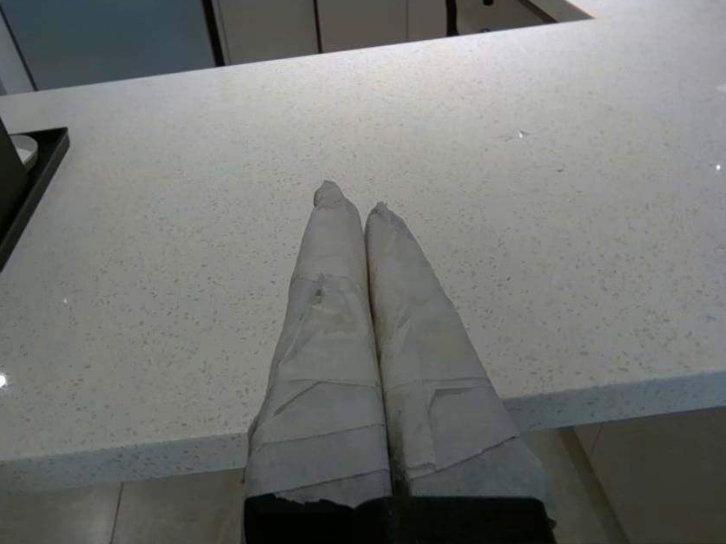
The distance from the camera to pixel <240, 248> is 458 mm.
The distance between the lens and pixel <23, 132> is 651 mm.
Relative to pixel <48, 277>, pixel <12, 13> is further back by 1201 mm.
